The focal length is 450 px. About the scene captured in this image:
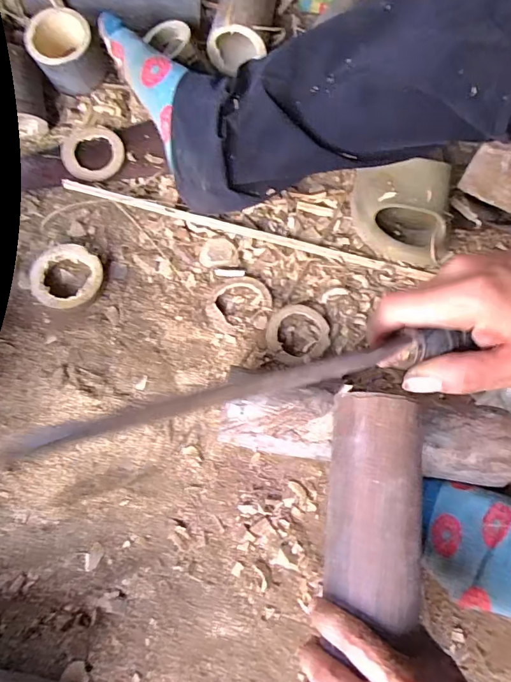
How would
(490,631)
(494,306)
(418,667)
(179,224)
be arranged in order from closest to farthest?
(494,306), (418,667), (490,631), (179,224)

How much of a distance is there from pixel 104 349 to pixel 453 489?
14.52 inches

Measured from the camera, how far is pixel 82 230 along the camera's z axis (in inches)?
19.86

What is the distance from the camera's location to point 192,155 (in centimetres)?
46.9

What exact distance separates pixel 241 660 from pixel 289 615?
54 mm

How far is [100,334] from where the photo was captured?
47.2 centimetres

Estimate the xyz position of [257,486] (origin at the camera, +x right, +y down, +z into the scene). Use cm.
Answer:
(0.2, 14.0, 42.9)

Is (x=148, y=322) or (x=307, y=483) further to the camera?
(x=148, y=322)

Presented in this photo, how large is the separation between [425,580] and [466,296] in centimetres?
30.8

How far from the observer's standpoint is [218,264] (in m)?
0.500

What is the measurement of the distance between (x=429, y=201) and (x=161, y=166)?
12.12 inches

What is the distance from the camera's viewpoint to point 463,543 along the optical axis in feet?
1.313

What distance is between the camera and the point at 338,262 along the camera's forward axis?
510 millimetres

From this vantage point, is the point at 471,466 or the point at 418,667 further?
the point at 471,466

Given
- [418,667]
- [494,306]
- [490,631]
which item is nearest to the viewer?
[494,306]

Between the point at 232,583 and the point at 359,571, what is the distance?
0.140 metres

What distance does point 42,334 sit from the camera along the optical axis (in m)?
0.467

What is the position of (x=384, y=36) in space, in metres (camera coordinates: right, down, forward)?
(0.119, -0.281, 0.413)

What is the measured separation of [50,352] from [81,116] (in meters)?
0.301

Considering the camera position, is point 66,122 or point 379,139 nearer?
point 379,139

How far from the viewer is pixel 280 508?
42.3 centimetres

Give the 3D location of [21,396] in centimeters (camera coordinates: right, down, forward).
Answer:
(-23.0, 5.4, 44.1)

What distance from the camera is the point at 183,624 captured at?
0.388 m
